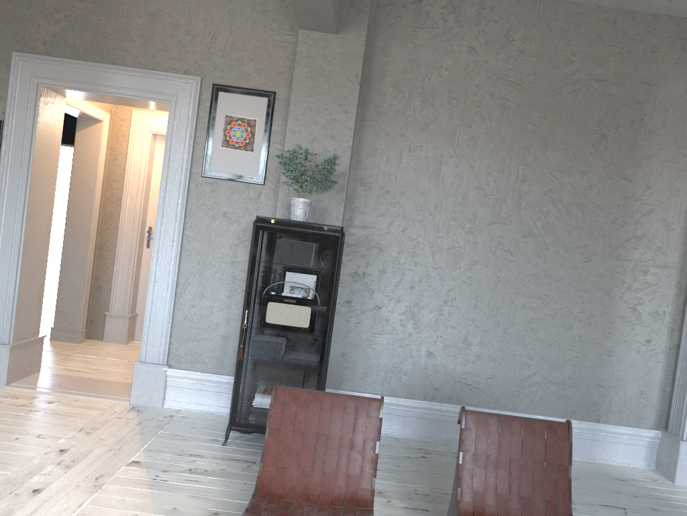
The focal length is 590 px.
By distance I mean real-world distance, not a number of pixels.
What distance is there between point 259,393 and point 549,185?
2507 mm

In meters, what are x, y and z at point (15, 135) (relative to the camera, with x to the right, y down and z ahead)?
(-2.54, -0.88, 4.27)

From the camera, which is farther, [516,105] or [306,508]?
[516,105]

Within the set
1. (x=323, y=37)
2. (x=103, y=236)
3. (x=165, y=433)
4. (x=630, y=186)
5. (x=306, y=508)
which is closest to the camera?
(x=306, y=508)

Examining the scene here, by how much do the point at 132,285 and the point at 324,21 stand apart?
3634 mm

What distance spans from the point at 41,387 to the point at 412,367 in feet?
8.96

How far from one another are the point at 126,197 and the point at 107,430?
119 inches

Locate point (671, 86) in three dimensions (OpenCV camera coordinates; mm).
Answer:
(2200, -1248, 4327)

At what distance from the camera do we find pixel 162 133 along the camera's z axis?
6.10 metres

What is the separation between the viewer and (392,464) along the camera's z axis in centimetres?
381

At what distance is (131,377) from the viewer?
4.99 meters

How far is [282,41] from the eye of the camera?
4284 mm

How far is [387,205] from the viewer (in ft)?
14.2

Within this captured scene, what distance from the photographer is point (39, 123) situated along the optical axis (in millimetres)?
4331

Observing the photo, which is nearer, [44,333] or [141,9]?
[141,9]

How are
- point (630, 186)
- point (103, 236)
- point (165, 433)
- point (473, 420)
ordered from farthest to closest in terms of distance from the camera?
point (103, 236), point (630, 186), point (165, 433), point (473, 420)

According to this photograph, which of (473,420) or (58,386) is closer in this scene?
(473,420)

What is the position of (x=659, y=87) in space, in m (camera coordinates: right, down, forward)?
(2.11, -1.24, 4.33)

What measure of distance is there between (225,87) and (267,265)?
4.75ft

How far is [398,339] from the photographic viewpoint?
14.3 feet

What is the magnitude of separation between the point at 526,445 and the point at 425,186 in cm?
219

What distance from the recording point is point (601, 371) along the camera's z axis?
4.40m

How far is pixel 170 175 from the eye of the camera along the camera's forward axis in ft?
14.1
